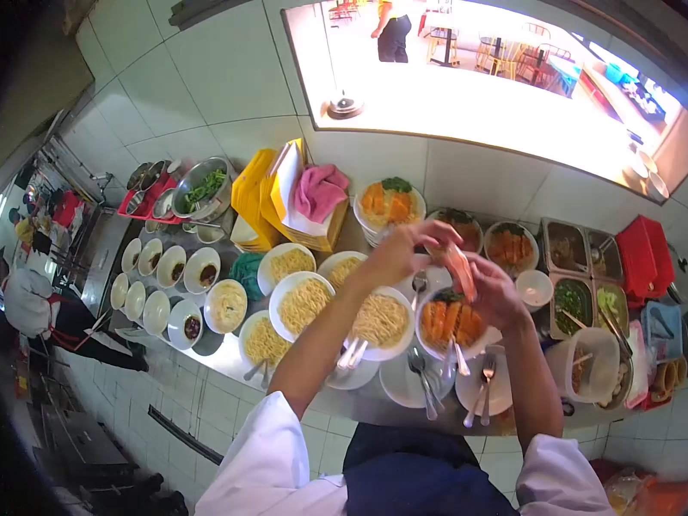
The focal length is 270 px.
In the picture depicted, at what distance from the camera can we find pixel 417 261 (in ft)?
1.177

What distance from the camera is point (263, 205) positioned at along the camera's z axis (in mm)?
570

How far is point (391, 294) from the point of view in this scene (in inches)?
23.75

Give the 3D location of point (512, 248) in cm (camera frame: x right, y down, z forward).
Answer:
(45.4, -2.4, 61.4)

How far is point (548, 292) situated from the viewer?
0.490m

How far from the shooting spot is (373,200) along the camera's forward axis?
2.054ft

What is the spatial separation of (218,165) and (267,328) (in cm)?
51.4

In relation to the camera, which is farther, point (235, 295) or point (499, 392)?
point (235, 295)

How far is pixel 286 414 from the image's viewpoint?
0.312m

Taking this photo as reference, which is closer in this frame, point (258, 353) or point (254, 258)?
point (258, 353)

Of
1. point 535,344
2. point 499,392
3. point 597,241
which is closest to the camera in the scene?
point 535,344

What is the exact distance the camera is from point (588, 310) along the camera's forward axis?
468 millimetres

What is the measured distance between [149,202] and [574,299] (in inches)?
60.84

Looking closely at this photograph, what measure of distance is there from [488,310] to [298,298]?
418 mm

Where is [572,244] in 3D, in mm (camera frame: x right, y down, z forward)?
(676, -37, 572)

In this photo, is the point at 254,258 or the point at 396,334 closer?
the point at 396,334

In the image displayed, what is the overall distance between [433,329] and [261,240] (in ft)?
1.575

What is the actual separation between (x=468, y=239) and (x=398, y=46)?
223.9cm

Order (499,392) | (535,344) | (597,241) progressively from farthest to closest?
(597,241) > (499,392) > (535,344)

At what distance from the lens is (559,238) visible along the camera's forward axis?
0.608 meters

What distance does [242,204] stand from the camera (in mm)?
595

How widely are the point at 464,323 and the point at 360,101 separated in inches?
22.64

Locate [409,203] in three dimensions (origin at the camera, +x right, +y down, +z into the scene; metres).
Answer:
(0.160, -0.133, 0.624)
